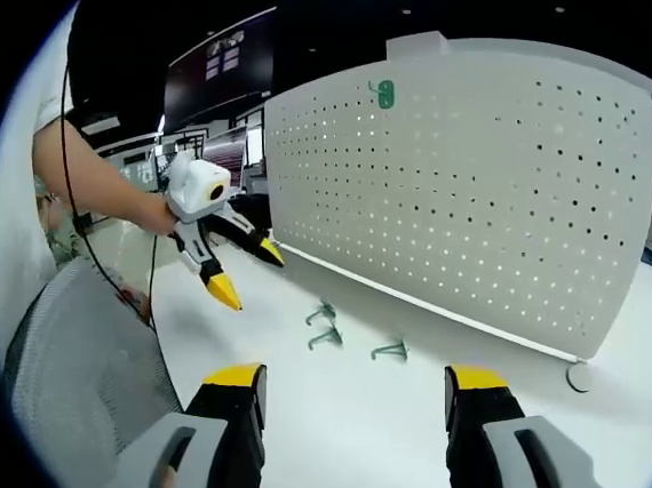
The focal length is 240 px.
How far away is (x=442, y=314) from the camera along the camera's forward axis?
32.4 centimetres

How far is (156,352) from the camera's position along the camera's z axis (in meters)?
0.276

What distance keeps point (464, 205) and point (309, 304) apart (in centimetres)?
27.3

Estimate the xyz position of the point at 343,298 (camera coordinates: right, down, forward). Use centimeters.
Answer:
(2.8, 9.0, 38.9)

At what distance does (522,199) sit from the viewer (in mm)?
203

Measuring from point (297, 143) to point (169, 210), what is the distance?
0.285 meters

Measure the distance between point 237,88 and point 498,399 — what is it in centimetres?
87.2

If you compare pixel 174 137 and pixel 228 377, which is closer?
pixel 228 377

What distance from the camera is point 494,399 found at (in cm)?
6.0

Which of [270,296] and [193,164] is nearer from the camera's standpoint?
[193,164]

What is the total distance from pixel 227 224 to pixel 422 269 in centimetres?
28.9

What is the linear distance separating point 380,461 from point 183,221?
333mm

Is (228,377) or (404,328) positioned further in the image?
(404,328)

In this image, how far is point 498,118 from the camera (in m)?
0.194

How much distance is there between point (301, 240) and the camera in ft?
1.784

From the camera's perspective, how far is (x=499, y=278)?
24.7 cm

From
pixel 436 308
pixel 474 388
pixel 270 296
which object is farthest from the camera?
pixel 270 296

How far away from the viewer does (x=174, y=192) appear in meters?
0.249

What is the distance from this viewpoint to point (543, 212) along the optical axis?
18.5cm

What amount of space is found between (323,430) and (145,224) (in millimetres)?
333

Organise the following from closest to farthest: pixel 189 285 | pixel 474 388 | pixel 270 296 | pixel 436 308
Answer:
1. pixel 474 388
2. pixel 436 308
3. pixel 270 296
4. pixel 189 285

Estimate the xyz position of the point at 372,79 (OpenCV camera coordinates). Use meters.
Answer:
(0.061, -0.246, 0.295)

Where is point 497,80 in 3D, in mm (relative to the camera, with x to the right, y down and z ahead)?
(186, -192, 175)
